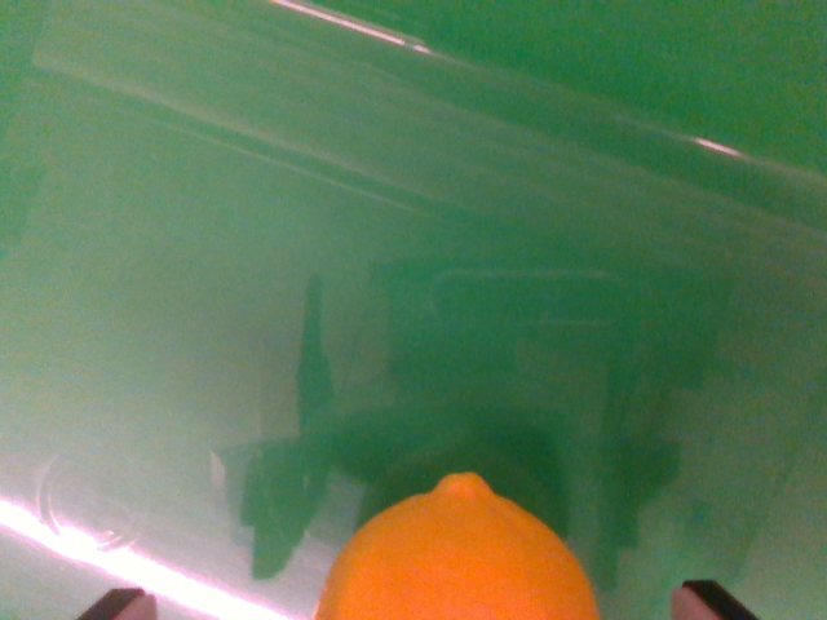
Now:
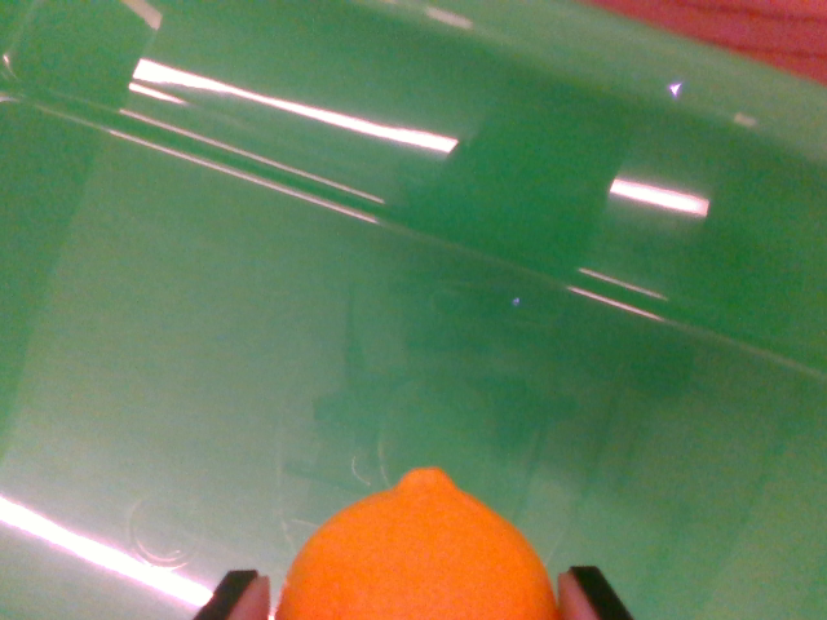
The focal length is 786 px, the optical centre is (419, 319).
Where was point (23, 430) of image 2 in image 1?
out of view
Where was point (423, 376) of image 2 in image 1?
[470, 274]
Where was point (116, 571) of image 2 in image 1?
[23, 560]
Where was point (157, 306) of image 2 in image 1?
[78, 171]
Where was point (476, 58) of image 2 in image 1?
out of view
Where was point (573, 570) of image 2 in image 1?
on the gripper
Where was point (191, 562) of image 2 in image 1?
[131, 547]
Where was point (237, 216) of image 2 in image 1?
[195, 36]
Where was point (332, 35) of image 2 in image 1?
out of view
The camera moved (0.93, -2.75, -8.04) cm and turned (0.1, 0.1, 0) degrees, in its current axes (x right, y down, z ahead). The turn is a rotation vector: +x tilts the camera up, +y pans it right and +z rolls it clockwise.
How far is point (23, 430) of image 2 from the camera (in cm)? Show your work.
Same point in image 1: out of view, so can't triangulate
Depth by eye ≈ 25.4 cm
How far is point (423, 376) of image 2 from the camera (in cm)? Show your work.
Same point in image 1: (470, 274)
Lens distortion: small
Without the rotation = (470, 274) rotated by (-0.1, -0.1, 0) degrees = (469, 275)
Shift in y = 275 - 376 = -101 px
Pixels from centre = 275 - 319 = -44 px
Depth = (focal length * move down - pixels from centre * move ahead) / shift = (786 * (-2.75) - (-44) * (-8.04)) / (-101) = (-2161.5 - 353.76) / (-101) = -2515.26 / (-101) = 24.9 cm
